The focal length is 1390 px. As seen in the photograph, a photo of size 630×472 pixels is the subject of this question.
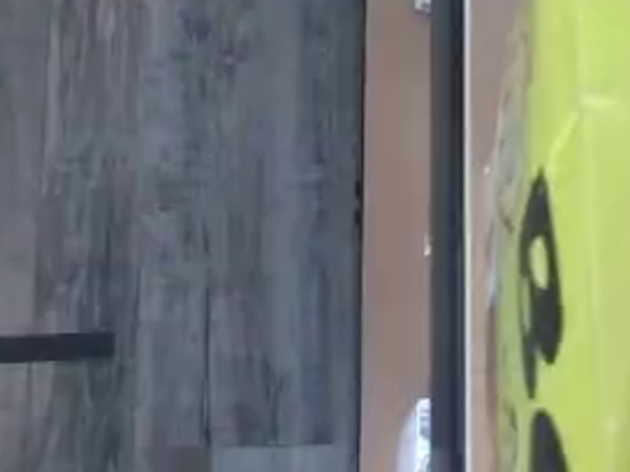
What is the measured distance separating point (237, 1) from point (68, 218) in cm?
20.7

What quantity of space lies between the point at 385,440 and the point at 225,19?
351mm

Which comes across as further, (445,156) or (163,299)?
(163,299)

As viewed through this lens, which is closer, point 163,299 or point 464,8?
point 464,8

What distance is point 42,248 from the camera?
101.9 cm

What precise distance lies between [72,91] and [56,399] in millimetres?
226

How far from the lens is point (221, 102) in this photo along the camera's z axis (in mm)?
1046

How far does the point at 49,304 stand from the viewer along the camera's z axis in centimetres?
100.8

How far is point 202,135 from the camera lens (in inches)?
40.95

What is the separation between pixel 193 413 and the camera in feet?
3.25

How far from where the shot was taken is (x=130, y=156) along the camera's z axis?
3.398ft

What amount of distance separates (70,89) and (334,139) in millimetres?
196

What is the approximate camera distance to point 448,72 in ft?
1.00

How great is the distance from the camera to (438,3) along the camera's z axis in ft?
1.05

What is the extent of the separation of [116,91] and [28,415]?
242 mm

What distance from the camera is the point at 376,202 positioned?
952mm

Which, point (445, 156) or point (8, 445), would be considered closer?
point (445, 156)

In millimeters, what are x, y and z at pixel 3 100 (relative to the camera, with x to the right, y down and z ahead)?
(-225, -99, 1045)

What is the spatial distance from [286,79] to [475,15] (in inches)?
30.29

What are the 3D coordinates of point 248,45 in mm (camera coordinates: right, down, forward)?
(-49, -144, 1058)

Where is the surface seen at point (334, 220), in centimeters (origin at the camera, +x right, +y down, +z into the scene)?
(1.4, -1.1, 102.6)
